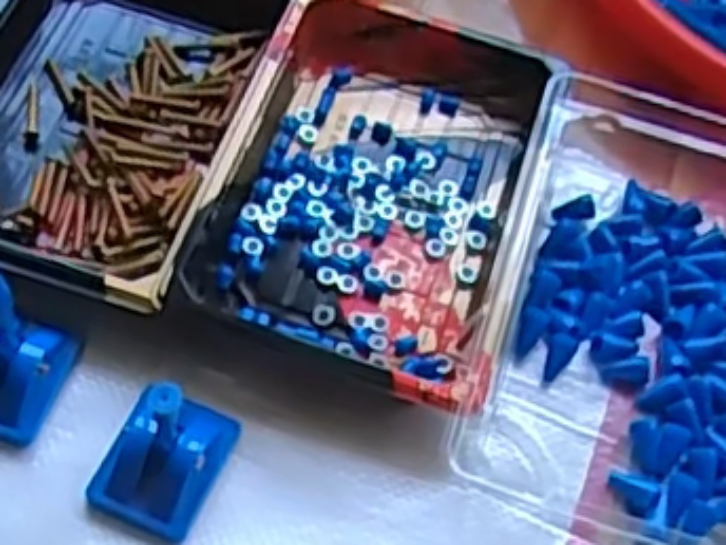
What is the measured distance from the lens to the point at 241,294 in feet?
1.37

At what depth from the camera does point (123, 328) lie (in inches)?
15.91

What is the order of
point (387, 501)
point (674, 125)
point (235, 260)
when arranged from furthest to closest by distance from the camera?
1. point (674, 125)
2. point (235, 260)
3. point (387, 501)

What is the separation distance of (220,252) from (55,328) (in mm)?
63

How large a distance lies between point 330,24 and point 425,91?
4.6cm

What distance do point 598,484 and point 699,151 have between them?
0.15 metres

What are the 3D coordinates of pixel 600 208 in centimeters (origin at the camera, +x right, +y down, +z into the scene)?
(8.9, -2.4, 46.2)

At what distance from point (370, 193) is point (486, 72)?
0.270ft

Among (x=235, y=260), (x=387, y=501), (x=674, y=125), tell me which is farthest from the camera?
(x=674, y=125)

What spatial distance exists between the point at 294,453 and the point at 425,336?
0.06 meters

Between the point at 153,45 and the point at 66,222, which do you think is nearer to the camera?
the point at 66,222

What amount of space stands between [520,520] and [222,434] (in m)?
0.10

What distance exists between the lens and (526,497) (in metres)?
0.39

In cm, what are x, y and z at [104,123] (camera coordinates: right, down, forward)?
(-9.7, -5.6, 45.2)

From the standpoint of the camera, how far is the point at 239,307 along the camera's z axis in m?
0.42

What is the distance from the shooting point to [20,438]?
380mm

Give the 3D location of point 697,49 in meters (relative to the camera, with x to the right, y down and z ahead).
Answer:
(0.131, -0.088, 0.485)

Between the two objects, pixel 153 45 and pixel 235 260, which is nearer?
pixel 235 260

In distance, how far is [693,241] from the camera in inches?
17.82

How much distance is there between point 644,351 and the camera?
425 millimetres

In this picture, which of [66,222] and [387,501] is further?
[66,222]

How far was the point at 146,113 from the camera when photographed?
46.0 centimetres

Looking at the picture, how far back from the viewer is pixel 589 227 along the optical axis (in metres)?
0.45
